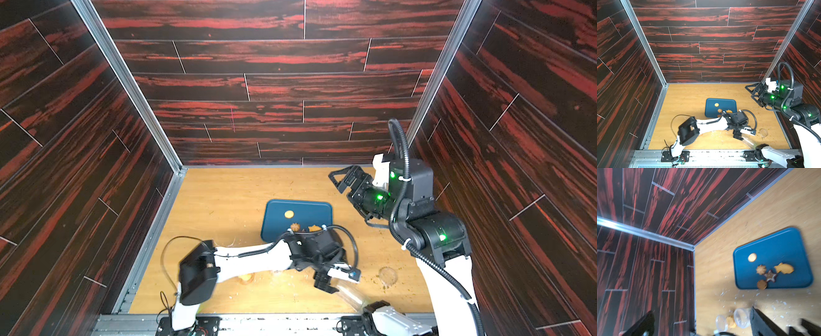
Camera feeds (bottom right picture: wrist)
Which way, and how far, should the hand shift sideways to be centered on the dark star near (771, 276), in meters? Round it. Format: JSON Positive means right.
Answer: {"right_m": 0.29}
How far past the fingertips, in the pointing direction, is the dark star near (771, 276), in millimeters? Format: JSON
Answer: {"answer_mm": 291}
